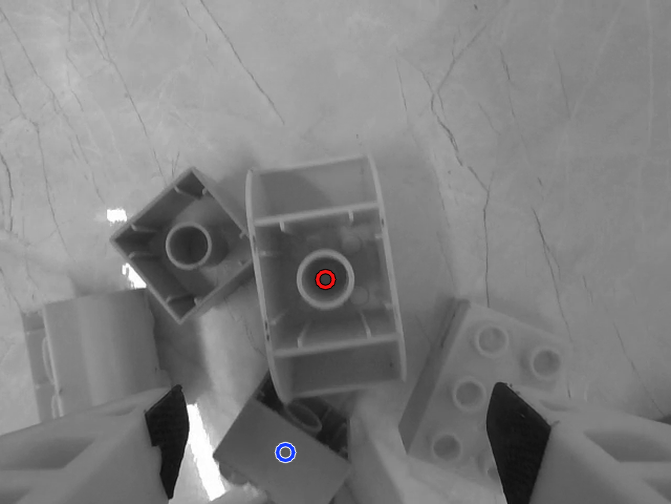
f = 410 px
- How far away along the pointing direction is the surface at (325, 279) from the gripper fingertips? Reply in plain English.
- The surface at (325, 279): 2.0 centimetres.
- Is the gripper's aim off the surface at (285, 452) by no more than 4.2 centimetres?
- Yes.
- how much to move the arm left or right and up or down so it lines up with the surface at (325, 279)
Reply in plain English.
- That's 0.3 centimetres left and 2.2 centimetres up.
